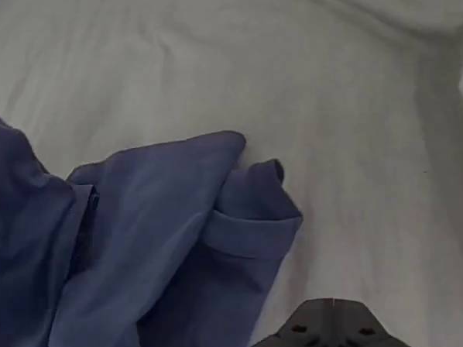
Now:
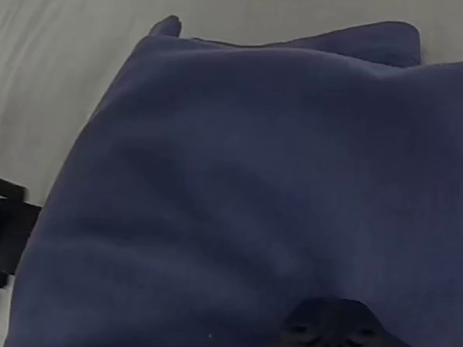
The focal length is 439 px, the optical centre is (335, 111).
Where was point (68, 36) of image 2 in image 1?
[47, 151]
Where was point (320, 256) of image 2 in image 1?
[177, 268]
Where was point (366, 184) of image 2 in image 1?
[196, 228]
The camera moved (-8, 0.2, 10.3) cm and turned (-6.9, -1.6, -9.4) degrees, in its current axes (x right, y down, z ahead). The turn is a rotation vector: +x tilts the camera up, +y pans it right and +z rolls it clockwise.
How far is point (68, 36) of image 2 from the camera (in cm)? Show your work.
Match in image 1: (47, 151)
Lens distortion: too large to triangulate
Depth ≈ 28.1 cm
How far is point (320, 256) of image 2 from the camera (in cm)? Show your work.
Match in image 1: (177, 268)
Lens distortion: too large to triangulate
Depth ≈ 11.2 cm
